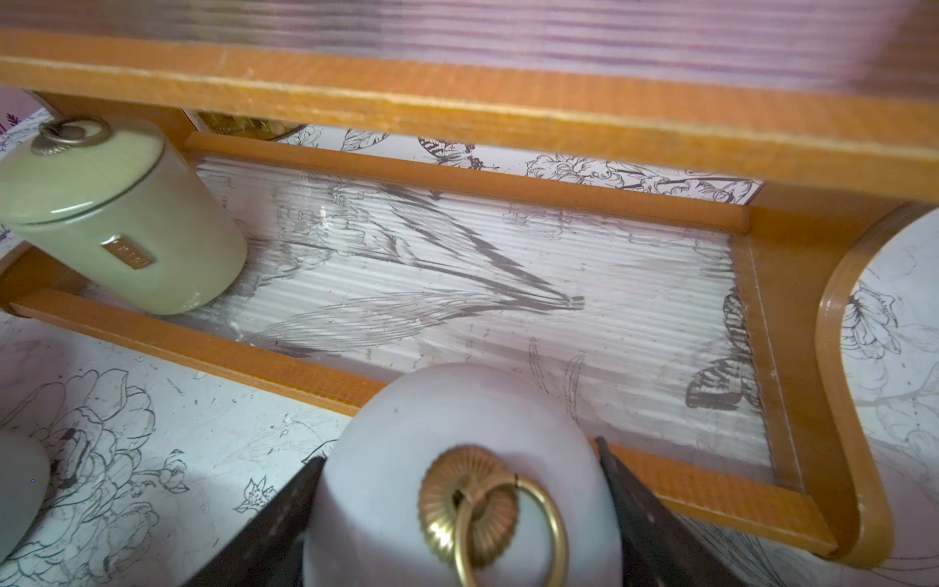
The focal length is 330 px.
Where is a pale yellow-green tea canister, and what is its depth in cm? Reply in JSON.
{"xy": [105, 198], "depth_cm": 15.7}
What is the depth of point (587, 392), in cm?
19.5
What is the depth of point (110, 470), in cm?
18.7
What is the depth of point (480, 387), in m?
0.09
